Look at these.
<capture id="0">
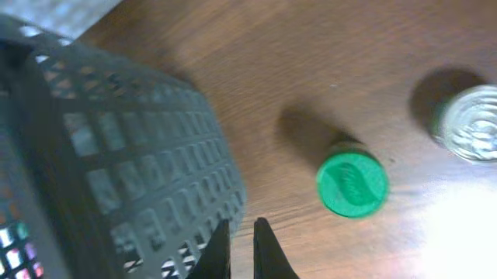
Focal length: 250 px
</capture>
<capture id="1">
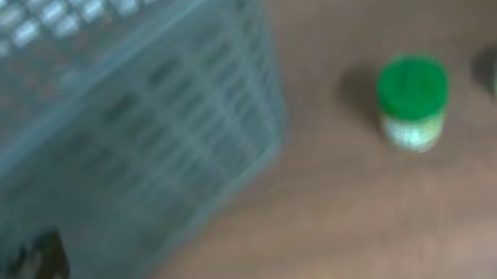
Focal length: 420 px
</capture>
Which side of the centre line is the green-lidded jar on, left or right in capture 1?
right
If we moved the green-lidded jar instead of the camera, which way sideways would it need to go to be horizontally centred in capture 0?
left
